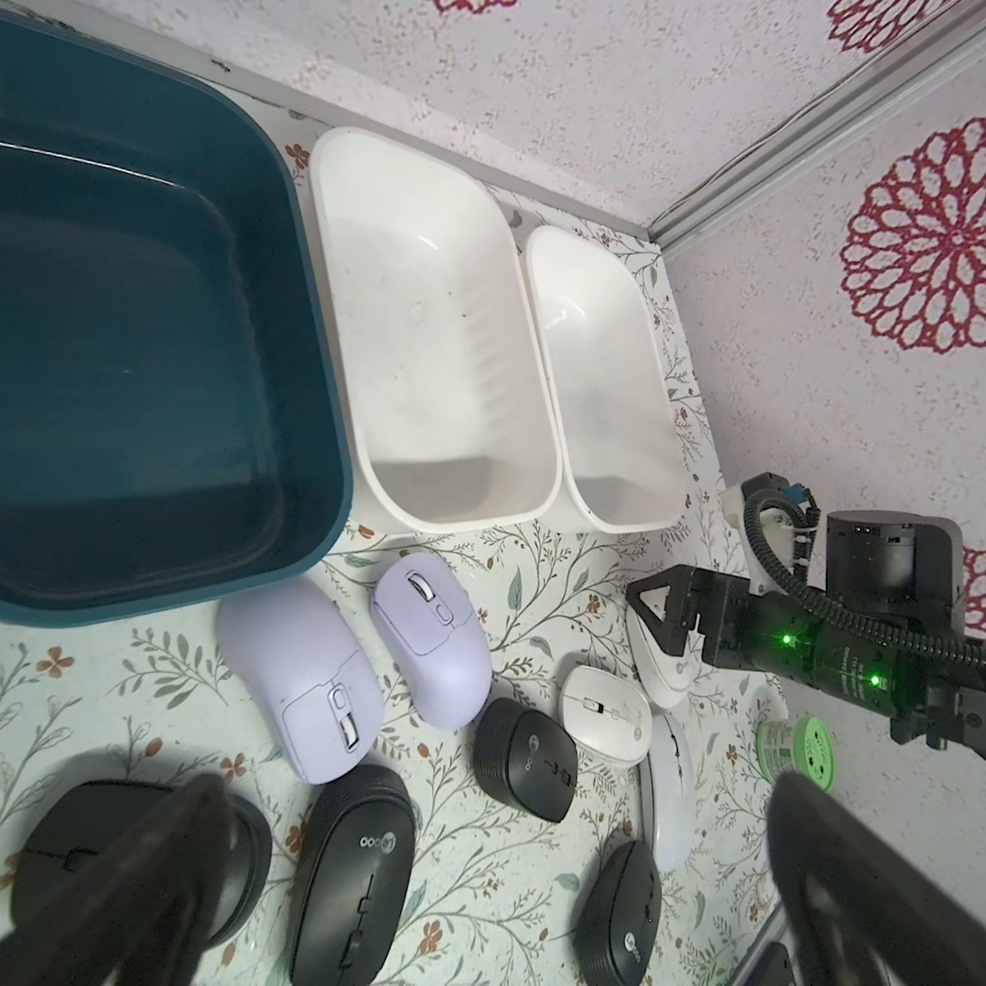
Sliding the black mice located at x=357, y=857 over to the white mouse located at x=603, y=703 would move it in the image in this vertical direction: up.
Relative to the lavender plastic oval mouse located at x=422, y=610, the gripper is on the right.
Direction to move the gripper sideways, toward the white mouse located at x=603, y=703: right.
toward the white mouse located at x=603, y=703, the camera-relative depth direction for the black mice: farther
Sliding the black mice over to the lavender plastic oval mouse located at x=422, y=610 would move it in the image in this vertical direction: up.
To line the black mice up with the gripper, the robot's other arm would have to move it in this image to the right.
